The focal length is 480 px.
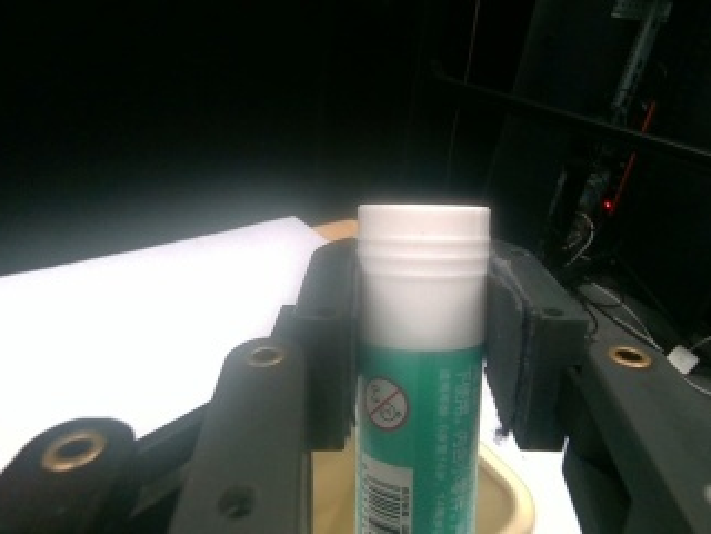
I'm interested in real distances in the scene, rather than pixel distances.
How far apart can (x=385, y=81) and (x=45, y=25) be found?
743 millimetres

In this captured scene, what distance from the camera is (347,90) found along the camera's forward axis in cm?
114.2

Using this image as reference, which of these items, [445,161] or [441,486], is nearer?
[441,486]

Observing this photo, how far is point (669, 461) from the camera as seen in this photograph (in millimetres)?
49

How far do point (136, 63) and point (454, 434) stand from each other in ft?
2.79

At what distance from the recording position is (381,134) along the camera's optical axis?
4.198ft

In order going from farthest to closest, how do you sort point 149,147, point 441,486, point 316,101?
point 316,101 > point 149,147 > point 441,486

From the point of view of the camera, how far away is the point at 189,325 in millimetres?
404

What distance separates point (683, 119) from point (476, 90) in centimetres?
77.7

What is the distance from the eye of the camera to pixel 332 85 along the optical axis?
110.5 centimetres

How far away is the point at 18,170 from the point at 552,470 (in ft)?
2.51

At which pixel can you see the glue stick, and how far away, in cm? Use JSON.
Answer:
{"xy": [421, 334], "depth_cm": 8.7}

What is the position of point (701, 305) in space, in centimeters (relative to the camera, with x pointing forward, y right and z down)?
(137.6, 102.7, 11.5)

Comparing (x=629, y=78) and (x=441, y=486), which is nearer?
(x=441, y=486)

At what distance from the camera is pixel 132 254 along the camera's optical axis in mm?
497

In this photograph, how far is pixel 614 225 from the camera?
1.74m

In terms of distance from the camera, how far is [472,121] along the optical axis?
1334 mm

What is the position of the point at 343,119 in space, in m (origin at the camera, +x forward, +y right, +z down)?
(1.166, -0.028, -0.357)
